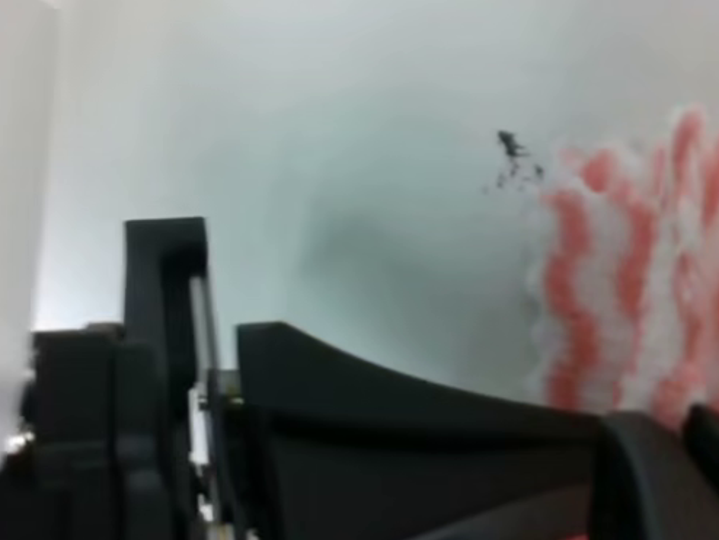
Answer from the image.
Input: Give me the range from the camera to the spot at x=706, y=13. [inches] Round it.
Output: It's 7 inches away.
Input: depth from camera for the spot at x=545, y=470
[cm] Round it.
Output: Depth: 14 centimeters.
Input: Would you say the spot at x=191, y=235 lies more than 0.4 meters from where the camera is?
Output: No
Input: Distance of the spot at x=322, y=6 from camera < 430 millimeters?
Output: Yes
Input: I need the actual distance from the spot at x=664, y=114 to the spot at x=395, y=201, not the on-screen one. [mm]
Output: Just about 59 millimeters.
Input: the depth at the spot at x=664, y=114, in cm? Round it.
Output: Around 17 centimeters.
